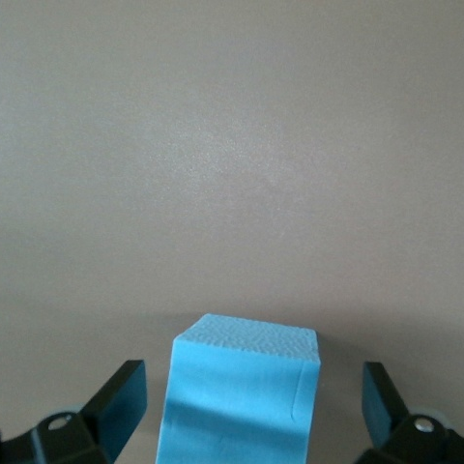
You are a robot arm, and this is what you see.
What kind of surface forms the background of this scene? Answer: A plain, smooth greyish-beige surface
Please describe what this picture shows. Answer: The picture shows a light blue block with a textured end between two dark gripper fingers, set against a plain greyish-beige surface.
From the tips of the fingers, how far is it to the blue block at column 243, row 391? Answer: I'd put it at 22 millimeters.
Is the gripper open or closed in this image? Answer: Open
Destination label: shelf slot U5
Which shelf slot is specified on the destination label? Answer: U5
